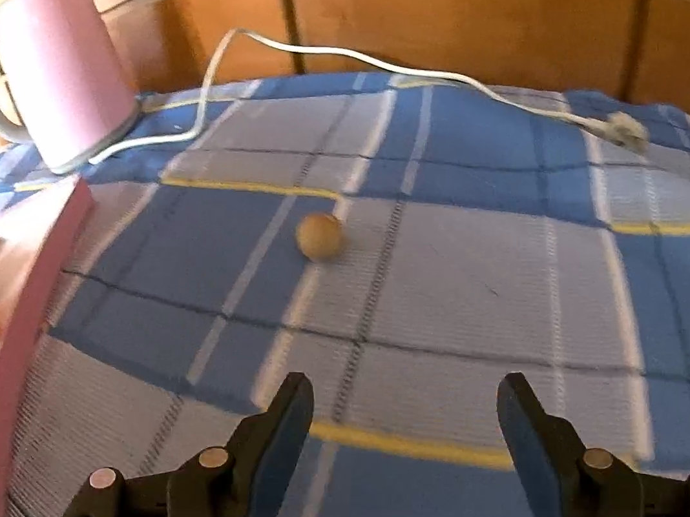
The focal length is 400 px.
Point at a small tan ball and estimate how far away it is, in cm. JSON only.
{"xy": [321, 238], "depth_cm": 21.2}
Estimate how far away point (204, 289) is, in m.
0.208
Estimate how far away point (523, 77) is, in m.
0.389
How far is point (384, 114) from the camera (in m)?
0.330
